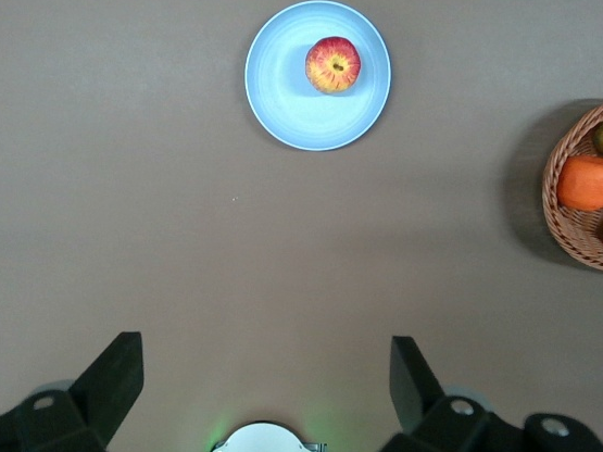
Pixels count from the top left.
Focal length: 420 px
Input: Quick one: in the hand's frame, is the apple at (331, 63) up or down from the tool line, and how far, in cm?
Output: Up 20.4 cm
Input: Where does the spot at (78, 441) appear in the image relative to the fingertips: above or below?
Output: Below
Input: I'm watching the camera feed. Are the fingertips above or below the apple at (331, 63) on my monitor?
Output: Below
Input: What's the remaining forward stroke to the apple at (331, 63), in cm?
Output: About 39.0 cm
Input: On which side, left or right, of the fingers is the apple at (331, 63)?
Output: Right
